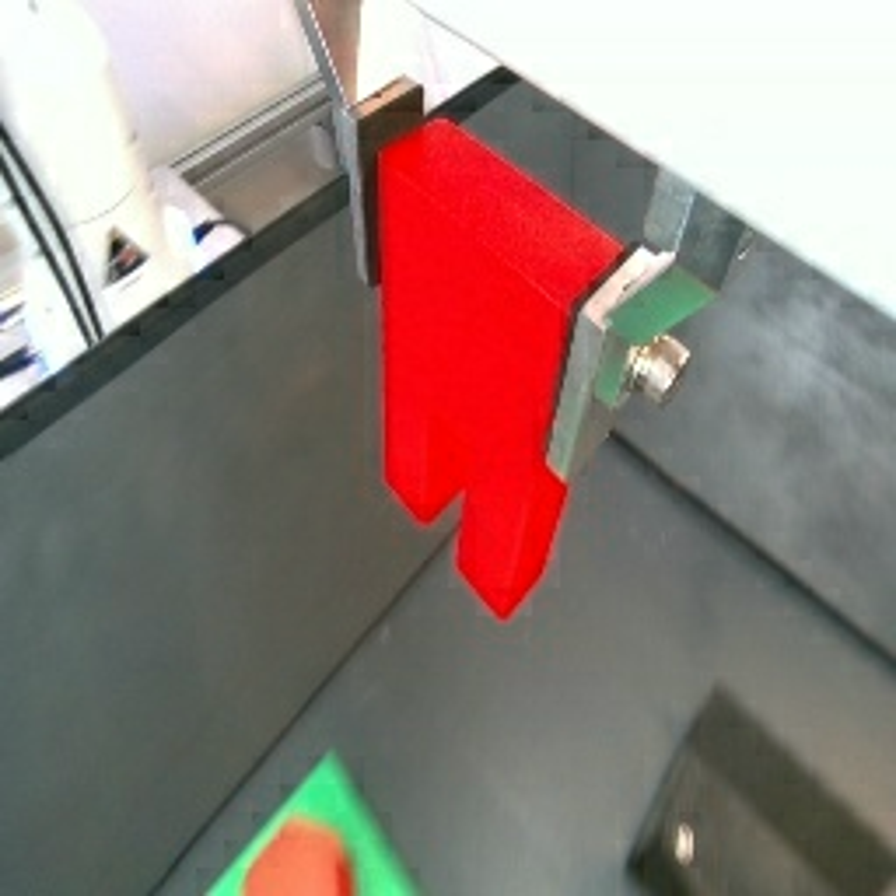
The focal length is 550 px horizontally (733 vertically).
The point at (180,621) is 79 mm above the tabletop.
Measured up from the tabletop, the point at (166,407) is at 147 mm.
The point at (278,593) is 57 mm above the tabletop.
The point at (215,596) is 76 mm above the tabletop.
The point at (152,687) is 67 mm above the tabletop.
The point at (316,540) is 61 mm above the tabletop.
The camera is 398 mm above the tabletop.
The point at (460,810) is 0 mm above the tabletop.
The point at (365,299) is 130 mm above the tabletop.
